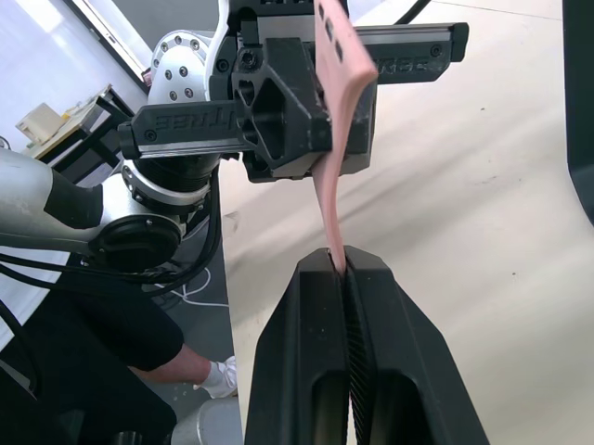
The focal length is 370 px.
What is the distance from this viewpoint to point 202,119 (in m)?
0.133

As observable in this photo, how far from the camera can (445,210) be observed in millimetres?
265

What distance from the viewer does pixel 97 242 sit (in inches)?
10.75

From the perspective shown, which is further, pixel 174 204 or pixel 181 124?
pixel 174 204

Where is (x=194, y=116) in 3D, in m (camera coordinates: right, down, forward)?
(-0.037, -0.038, 0.134)

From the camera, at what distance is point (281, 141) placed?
0.335ft

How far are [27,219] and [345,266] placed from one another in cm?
25.9

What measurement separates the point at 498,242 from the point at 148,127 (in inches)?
8.22

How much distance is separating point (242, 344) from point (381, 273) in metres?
0.231

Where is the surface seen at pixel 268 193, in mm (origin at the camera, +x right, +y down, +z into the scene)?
(-31, -31, 407)

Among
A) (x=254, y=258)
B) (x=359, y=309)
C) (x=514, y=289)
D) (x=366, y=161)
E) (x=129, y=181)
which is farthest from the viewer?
(x=254, y=258)

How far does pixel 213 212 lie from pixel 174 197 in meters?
0.051

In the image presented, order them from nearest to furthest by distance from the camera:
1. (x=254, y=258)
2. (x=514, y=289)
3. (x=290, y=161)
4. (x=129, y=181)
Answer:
(x=290, y=161), (x=514, y=289), (x=129, y=181), (x=254, y=258)

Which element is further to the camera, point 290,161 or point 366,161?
point 366,161

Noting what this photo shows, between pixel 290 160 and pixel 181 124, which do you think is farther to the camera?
pixel 181 124

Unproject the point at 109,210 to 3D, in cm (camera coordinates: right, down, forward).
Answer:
(-13.9, -0.7, 27.1)

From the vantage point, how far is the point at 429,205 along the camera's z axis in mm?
276

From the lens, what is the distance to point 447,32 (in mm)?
132

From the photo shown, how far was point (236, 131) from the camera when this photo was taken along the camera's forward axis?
0.131 metres

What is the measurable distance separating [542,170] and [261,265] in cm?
22.9

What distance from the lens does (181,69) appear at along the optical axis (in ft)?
0.706

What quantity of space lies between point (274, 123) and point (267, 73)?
0.044ft

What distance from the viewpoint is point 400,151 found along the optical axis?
336mm
